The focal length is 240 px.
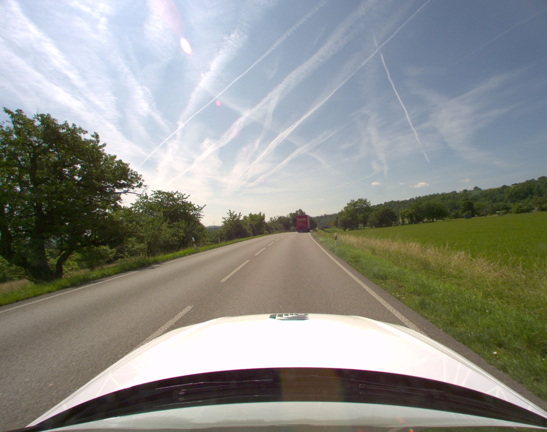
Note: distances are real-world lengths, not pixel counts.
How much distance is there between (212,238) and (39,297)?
54.5m

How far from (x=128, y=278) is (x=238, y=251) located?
782 cm

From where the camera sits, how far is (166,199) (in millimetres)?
35049

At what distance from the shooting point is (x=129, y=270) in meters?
9.12

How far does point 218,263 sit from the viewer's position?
32.8ft

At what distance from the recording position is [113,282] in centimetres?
709

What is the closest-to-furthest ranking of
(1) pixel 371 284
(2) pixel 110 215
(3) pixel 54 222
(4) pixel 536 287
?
(4) pixel 536 287 < (1) pixel 371 284 < (3) pixel 54 222 < (2) pixel 110 215

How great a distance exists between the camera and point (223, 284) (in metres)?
6.22

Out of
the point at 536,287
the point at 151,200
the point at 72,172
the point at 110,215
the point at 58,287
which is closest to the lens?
the point at 536,287

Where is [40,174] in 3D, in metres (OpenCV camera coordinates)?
(-10.53, -1.86, 11.43)

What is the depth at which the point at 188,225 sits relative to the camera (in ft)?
106

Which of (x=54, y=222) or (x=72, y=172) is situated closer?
(x=54, y=222)

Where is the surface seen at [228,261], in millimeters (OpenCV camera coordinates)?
(-1926, 1959, 10322)

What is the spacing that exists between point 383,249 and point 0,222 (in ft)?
51.4

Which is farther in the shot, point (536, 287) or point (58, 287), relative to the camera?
point (58, 287)

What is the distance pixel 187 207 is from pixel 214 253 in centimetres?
2021

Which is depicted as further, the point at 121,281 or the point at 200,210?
the point at 200,210

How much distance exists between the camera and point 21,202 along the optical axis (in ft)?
31.4

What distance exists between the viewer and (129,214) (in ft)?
98.2

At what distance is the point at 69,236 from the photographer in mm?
14359

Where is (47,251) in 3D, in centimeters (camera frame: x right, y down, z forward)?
(-1076, 171, 1192)

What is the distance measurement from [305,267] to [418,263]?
4114 millimetres

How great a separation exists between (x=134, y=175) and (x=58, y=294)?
25.5 feet
